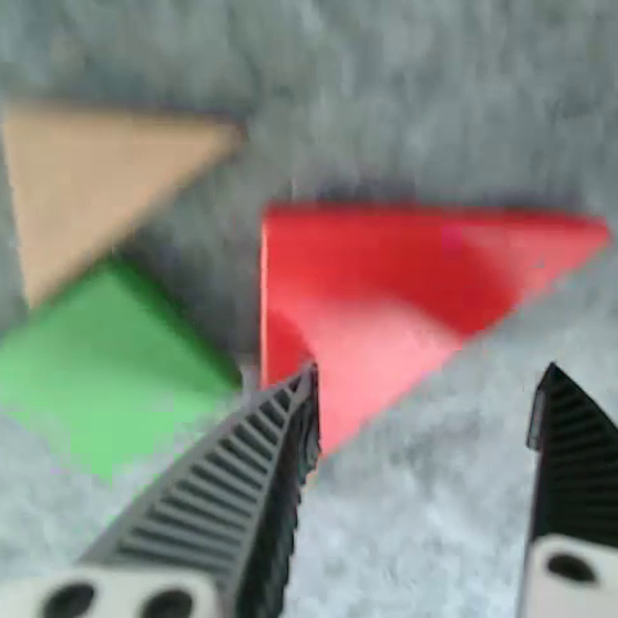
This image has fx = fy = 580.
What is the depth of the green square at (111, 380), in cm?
10.7
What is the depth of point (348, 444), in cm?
13.9
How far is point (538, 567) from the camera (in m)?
0.072
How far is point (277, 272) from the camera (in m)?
0.107
